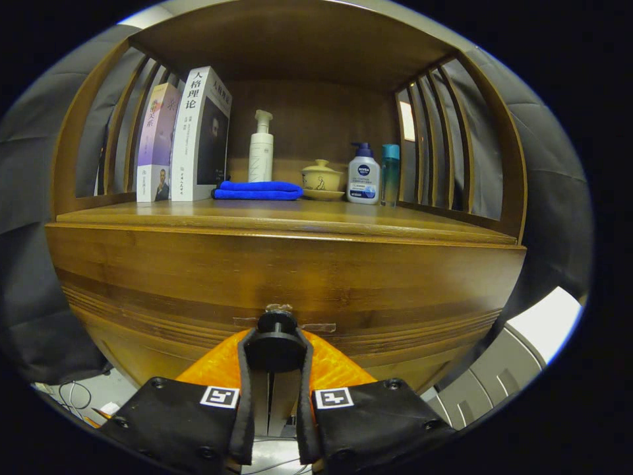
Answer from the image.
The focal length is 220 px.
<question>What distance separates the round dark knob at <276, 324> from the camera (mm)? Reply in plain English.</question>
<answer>The round dark knob at <276, 324> sits 126 mm from the camera.</answer>
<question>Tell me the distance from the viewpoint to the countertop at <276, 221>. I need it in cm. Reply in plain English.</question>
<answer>The z-distance from the camera to the countertop at <276, 221> is 14.0 cm.</answer>
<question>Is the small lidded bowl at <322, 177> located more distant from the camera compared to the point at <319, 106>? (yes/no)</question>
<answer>No.</answer>
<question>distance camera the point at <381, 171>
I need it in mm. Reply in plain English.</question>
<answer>From the viewpoint of this photo, the point at <381, 171> is 404 mm away.</answer>
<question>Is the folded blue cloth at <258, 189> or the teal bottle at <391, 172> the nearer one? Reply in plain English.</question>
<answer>From the camera's viewpoint, the closer of the folded blue cloth at <258, 189> and the teal bottle at <391, 172> is the folded blue cloth.</answer>
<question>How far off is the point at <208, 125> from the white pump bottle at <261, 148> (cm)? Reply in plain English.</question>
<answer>Taking depth into account, the white pump bottle at <261, 148> and the point at <208, 125> are 10.9 cm apart.</answer>
